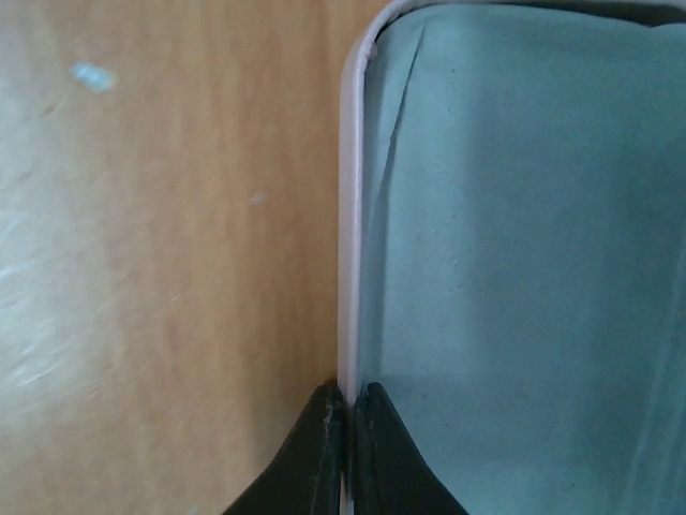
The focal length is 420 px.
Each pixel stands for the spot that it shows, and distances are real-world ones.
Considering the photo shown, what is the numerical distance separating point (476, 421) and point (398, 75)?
7.9cm

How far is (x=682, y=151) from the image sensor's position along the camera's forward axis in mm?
88

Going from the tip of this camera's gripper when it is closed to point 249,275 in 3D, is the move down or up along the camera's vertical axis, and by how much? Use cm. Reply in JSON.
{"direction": "up", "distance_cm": 2.9}

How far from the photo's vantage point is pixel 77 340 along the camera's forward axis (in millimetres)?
82

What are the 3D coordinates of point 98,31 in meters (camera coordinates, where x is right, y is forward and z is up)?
(-0.040, 0.069, 0.037)

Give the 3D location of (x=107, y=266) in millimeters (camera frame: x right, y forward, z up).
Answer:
(-45, 79, -2)

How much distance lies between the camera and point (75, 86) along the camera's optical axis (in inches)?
2.76

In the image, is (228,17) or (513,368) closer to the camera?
(228,17)

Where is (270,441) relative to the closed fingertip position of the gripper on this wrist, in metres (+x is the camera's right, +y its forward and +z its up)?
(-0.018, 0.002, -0.011)

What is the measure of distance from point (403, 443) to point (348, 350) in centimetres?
2.4

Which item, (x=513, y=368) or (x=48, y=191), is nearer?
(x=48, y=191)

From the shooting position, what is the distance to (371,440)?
67mm

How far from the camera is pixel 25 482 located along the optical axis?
89 millimetres

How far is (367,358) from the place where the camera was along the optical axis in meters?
0.090

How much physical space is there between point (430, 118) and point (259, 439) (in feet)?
0.260

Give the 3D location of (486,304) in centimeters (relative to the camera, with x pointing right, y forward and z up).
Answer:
(3.1, 9.2, -1.1)

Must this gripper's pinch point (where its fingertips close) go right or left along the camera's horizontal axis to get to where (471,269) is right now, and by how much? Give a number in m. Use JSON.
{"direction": "right", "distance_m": 0.026}

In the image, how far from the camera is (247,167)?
79 mm

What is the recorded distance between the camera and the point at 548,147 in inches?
3.36

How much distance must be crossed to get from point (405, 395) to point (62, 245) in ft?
0.250

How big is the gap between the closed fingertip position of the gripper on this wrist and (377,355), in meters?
0.014

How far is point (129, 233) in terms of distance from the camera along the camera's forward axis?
3.09 inches

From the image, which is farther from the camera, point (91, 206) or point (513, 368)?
point (513, 368)

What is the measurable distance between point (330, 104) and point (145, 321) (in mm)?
56
